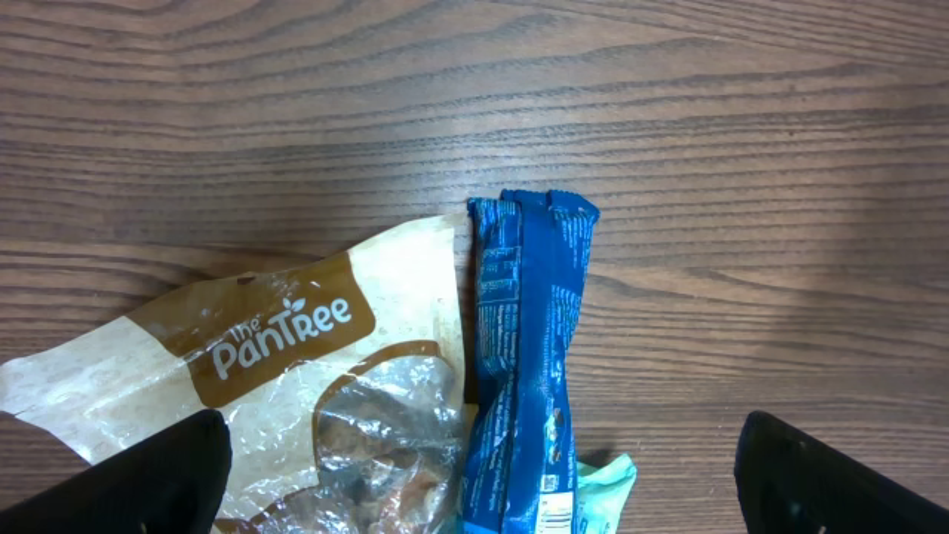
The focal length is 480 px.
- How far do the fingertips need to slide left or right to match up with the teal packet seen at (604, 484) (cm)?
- 6.3 cm to the right
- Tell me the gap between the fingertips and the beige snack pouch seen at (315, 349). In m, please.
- roughly 0.109 m
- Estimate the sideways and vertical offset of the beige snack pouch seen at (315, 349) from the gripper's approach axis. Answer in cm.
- 6.2 cm to the left, 3.7 cm down
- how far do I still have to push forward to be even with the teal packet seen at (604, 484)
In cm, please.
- roughly 9.4 cm
